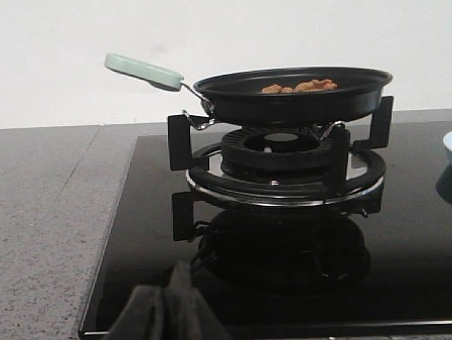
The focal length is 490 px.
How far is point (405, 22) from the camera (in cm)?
66.7
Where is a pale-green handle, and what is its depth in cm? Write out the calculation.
Pixel: (163, 78)
Opposite edges: (104, 60), (181, 83)
Span in the image = sqrt((181 - 104)^2 + (83 - 60)^2) = 80 px
True span ≈ 6.3 cm
Distance = focal length * true span / span in the image = 490 * 6.3 / 80 = 38.6 cm
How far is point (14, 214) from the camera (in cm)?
41.7
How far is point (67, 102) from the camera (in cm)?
71.2
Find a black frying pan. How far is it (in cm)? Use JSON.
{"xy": [237, 105], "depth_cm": 37.4}
